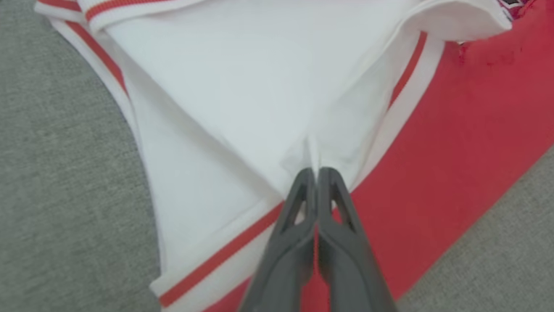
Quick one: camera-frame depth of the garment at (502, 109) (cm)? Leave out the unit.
17.1
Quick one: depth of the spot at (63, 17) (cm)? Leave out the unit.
14.7
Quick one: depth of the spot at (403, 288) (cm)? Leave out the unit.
12.5
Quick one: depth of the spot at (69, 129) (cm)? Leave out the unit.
12.9
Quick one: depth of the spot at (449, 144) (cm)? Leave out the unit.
15.5
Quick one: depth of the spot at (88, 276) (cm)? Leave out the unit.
11.0
